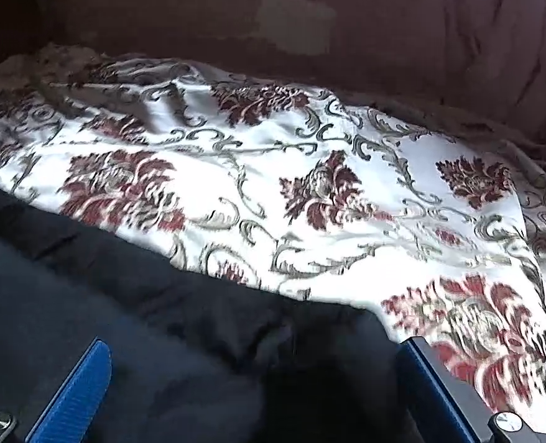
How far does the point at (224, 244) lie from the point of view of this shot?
The camera is 43.1 centimetres from the point at (224, 244).
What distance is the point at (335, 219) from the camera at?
That's 48.7 centimetres.
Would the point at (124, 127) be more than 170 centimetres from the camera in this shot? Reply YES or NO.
NO.
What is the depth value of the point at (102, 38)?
Roughly 107.1 centimetres from the viewpoint.
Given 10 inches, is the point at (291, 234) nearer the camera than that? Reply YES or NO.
NO.
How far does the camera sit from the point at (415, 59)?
It's 77.6 centimetres away.
